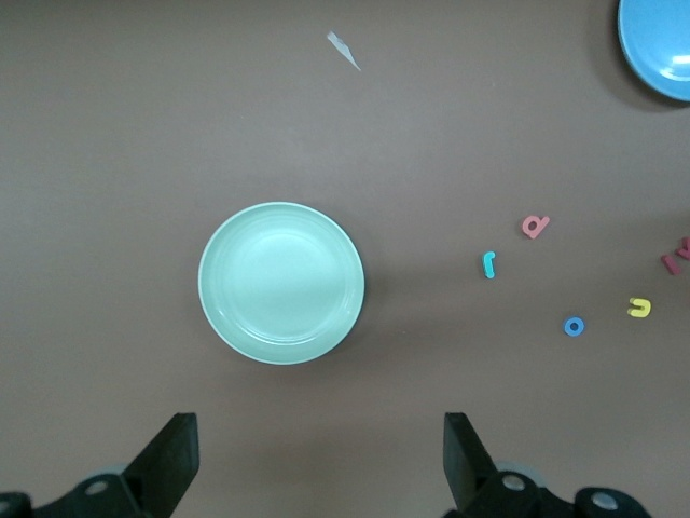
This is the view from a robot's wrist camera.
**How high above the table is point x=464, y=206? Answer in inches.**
0.0

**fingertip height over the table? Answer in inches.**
14.3

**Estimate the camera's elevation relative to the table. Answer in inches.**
20.4

